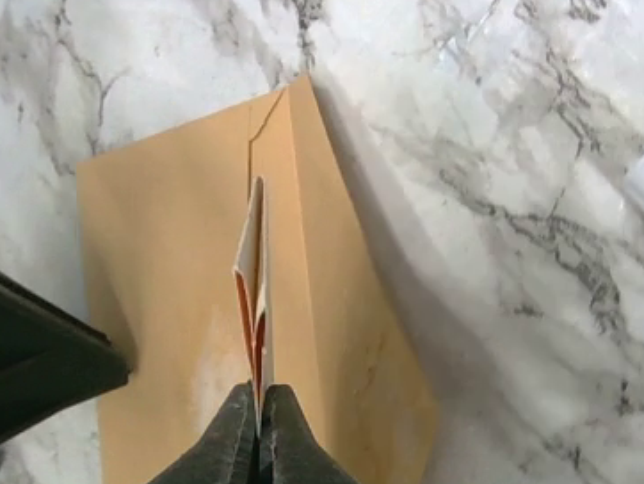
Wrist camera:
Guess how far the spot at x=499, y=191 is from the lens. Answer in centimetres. 20.4 centimetres.
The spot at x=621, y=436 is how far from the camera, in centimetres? 18.1 centimetres.
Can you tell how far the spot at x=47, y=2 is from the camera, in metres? 0.318 metres.
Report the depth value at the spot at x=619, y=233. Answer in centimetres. 18.6 centimetres.
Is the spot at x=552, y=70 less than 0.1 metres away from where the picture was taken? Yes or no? No.
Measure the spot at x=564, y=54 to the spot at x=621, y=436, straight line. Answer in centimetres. 10.4 centimetres.
